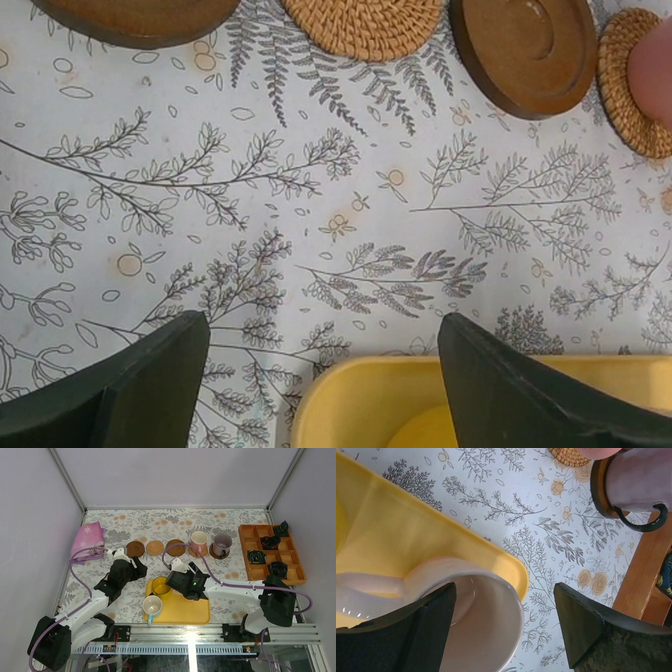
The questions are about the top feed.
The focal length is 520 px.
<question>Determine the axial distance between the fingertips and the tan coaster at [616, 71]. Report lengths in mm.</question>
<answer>232 millimetres ahead.</answer>
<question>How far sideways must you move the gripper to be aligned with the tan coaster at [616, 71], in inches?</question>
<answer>7.6 inches to the right or so.</answer>
